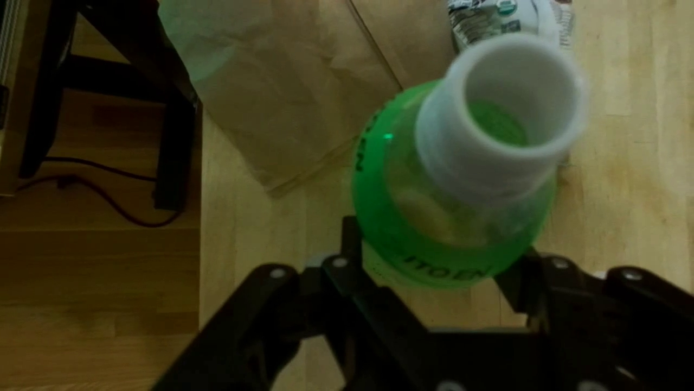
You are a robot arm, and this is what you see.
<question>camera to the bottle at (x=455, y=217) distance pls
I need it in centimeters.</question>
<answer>about 10.6 cm</answer>
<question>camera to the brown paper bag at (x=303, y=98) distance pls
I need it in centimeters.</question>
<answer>about 25.4 cm</answer>
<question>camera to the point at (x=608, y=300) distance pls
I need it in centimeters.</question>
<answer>about 11.5 cm</answer>
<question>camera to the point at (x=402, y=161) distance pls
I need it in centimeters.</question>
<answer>about 10.9 cm</answer>
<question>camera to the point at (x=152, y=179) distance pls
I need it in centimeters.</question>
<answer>about 110.0 cm</answer>
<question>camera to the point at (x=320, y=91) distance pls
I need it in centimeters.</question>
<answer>about 25.5 cm</answer>
